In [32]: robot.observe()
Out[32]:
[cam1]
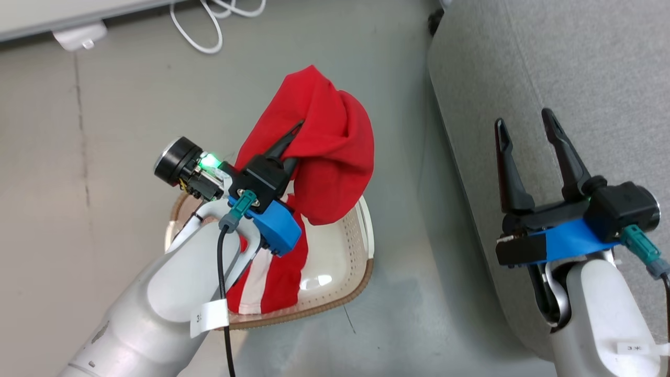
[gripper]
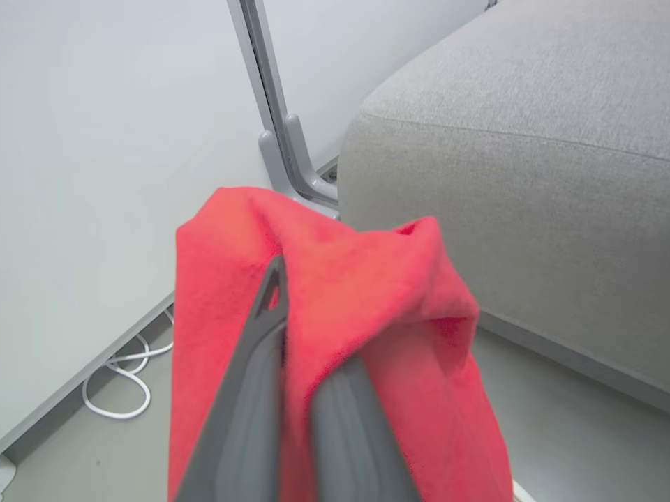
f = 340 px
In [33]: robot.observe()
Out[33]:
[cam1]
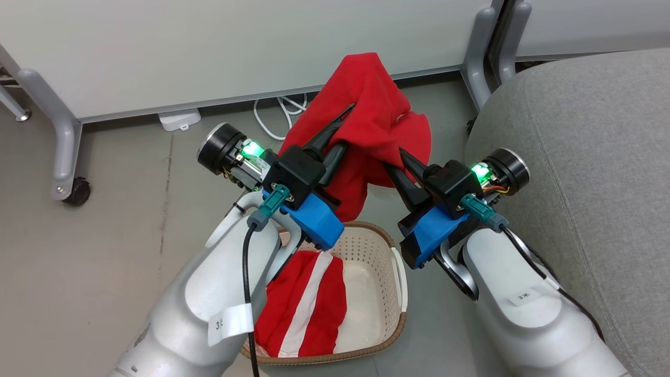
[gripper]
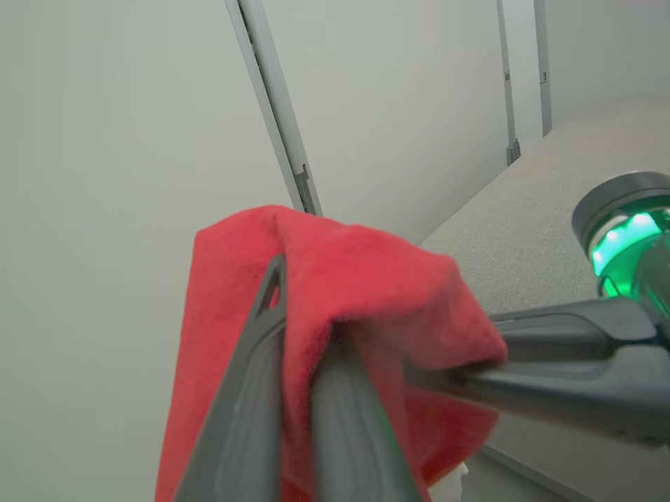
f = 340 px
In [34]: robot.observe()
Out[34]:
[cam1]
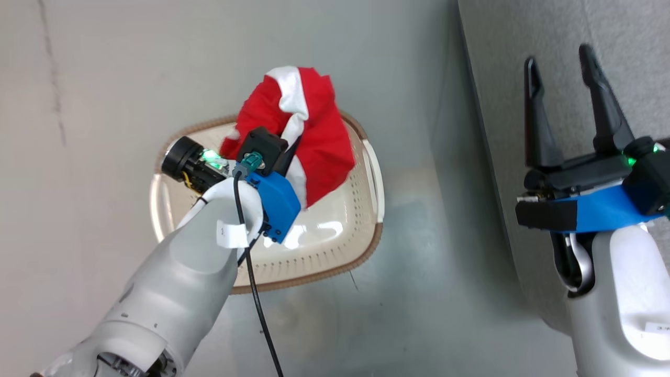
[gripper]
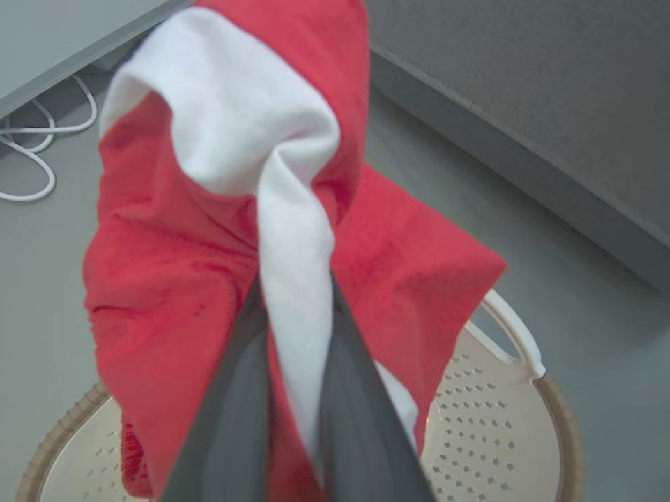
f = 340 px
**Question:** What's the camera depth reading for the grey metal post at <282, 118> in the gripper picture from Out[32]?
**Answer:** About 682 mm.

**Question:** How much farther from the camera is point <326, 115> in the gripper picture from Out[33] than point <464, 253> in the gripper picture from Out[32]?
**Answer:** 358 mm.

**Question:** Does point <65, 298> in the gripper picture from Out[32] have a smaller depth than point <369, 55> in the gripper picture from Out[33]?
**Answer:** Yes.

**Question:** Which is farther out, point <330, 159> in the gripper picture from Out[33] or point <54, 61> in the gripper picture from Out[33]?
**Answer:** Point <330, 159> in the gripper picture from Out[33].

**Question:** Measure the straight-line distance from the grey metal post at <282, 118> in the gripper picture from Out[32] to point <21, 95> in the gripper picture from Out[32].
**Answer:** About 433 mm.

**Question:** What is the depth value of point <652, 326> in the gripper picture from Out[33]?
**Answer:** About 99 mm.

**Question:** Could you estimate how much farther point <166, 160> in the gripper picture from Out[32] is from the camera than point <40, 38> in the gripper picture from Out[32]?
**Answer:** About 173 mm.

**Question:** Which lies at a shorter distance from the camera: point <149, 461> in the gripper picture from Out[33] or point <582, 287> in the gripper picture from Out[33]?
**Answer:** Point <582, 287> in the gripper picture from Out[33].

